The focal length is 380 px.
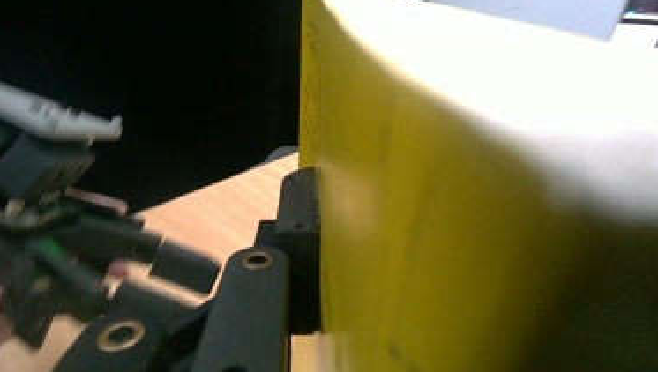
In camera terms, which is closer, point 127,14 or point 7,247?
point 7,247

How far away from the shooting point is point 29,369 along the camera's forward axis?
0.304 meters

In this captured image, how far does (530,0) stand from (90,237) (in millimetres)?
1860

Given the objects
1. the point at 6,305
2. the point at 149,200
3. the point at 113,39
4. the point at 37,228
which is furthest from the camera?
the point at 149,200

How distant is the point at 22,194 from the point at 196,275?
0.333 feet

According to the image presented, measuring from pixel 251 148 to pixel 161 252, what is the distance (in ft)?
4.755

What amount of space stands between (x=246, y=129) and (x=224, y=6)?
1.582ft

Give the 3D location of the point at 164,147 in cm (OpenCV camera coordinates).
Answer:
(-58.4, -13.8, 133.8)

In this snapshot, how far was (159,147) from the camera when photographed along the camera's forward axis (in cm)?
132.2

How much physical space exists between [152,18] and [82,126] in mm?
1115

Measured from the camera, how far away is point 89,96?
108.4 cm

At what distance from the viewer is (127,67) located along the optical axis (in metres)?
1.134

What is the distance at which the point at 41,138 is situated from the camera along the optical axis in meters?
0.185

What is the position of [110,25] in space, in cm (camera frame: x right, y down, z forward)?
(-62.4, -45.8, 105.0)

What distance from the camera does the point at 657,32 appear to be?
140.0cm

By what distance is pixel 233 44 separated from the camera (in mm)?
1383

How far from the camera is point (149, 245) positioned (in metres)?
0.229

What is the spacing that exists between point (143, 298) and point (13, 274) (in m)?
0.053

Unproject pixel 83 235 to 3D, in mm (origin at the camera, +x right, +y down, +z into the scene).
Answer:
(-140, 28, 213)

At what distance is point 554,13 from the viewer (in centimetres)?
155.2

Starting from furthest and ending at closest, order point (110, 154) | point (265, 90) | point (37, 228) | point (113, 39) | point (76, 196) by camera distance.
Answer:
point (265, 90), point (110, 154), point (113, 39), point (76, 196), point (37, 228)

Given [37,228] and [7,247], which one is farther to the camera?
[37,228]

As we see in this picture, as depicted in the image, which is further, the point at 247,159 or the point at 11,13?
the point at 247,159
